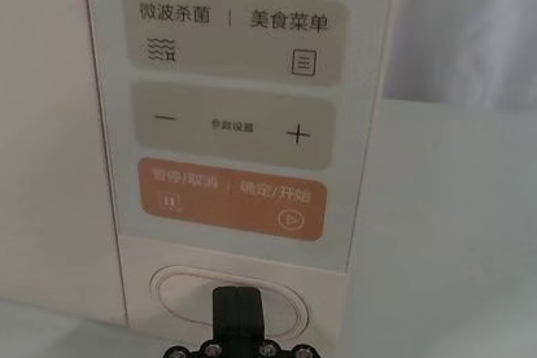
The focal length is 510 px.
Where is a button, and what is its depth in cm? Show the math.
Position in the image: (267, 127)
Edge pixels: (134, 113), (332, 136)
Size in the image = √((332 - 134)² + (136 - 113)²) = 199 px
True size ≈ 5.8 cm
Depth = focal length · true size / size in the image = 510 · 5.8 / 199 = 14.9 cm
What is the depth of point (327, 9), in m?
0.12
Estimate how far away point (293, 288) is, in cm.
17.1
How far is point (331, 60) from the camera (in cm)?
13.0
